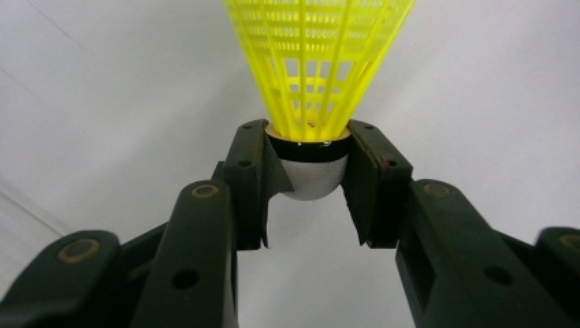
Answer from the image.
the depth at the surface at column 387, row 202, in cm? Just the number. 8.0
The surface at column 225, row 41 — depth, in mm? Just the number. 140
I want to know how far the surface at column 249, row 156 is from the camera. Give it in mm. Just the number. 82
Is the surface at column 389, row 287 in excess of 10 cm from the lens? yes
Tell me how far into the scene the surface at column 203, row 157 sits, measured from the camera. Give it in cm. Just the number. 14.7
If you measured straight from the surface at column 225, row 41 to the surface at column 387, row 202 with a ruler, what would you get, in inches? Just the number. 4.2
